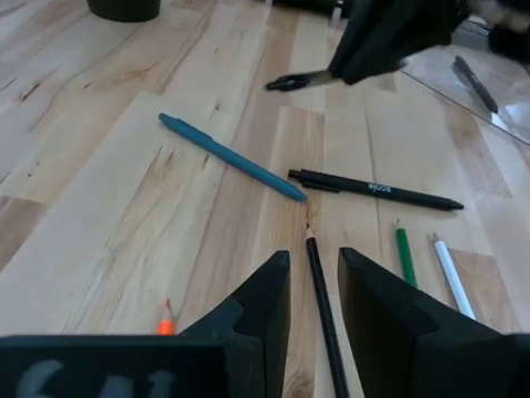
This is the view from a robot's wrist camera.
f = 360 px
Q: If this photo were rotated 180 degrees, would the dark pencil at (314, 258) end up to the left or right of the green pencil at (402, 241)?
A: Right.
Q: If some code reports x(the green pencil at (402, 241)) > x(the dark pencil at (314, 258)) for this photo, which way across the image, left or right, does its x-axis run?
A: Right.
